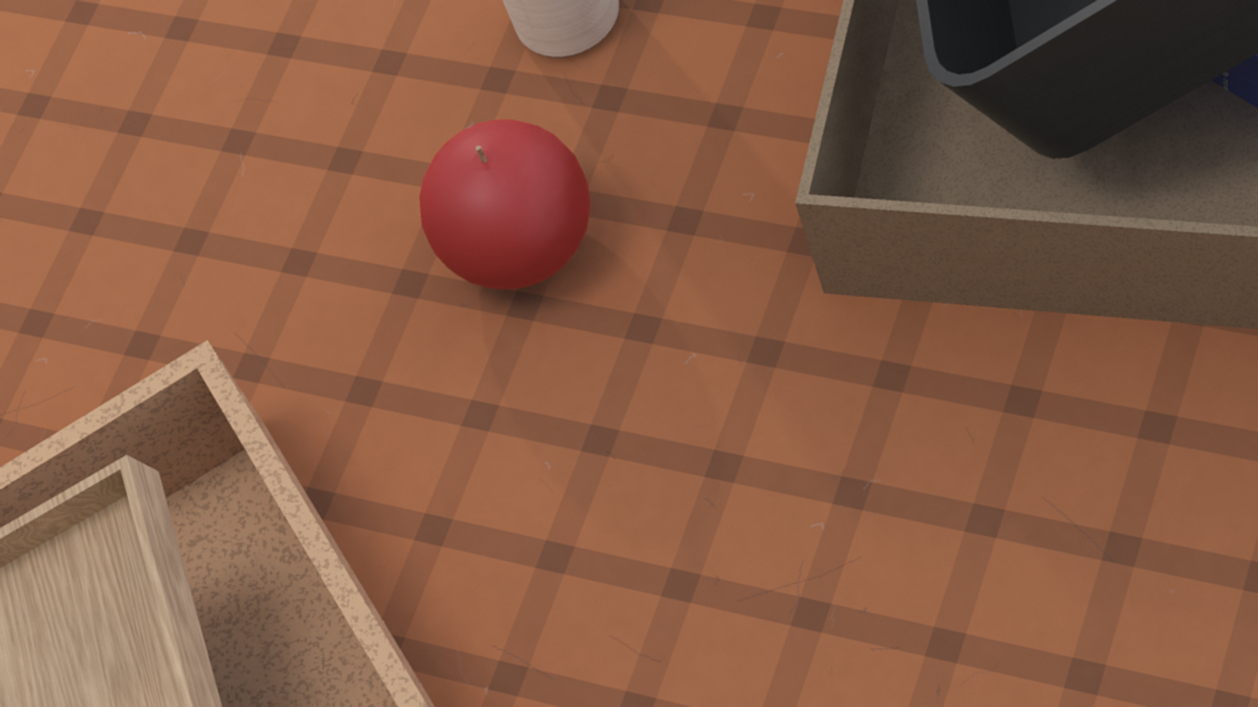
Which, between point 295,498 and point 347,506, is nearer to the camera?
point 295,498

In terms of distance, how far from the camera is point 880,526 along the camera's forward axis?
1.238m

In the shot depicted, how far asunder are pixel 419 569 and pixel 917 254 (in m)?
0.261

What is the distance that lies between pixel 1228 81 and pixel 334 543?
45.3 cm

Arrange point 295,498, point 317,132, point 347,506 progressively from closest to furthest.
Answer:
1. point 295,498
2. point 347,506
3. point 317,132

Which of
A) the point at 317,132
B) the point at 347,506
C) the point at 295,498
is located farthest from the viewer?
the point at 317,132

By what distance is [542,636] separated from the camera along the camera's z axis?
124.7 cm

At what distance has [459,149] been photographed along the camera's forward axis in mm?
1303

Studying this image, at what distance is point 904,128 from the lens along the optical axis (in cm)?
133.7

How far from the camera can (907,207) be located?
4.027ft

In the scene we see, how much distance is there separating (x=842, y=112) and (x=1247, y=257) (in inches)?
7.80

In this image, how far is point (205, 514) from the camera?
1315mm

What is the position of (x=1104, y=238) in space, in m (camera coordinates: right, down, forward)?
(0.200, -0.049, 1.210)

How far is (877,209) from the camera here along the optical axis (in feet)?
4.038

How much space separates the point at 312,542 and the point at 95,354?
0.734 feet

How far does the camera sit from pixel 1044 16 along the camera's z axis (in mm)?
1296

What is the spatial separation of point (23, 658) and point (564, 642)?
230 mm

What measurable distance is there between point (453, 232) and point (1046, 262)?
26.6 centimetres

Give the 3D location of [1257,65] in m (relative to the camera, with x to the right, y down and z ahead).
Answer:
(0.278, -0.127, 1.269)

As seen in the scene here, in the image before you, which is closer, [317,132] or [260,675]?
[260,675]

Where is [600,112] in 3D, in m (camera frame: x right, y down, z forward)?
(-0.014, -0.116, 1.385)

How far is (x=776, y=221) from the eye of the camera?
133.0 centimetres

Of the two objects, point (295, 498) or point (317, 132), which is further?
point (317, 132)
